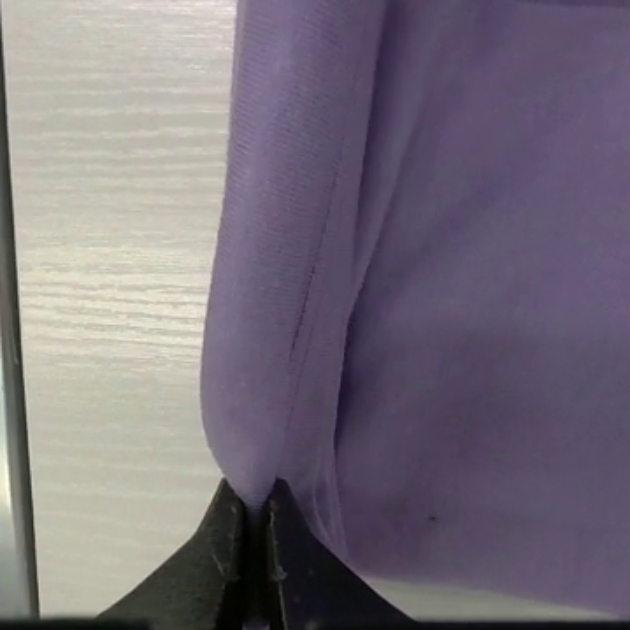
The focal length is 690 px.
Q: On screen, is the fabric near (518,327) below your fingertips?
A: No.
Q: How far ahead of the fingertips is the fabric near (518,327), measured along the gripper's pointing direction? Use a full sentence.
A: In the gripper's forward direction, the gap from the tips to the fabric measures 32 mm.
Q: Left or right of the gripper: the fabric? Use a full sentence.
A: Measured against the claw, the fabric lies right.
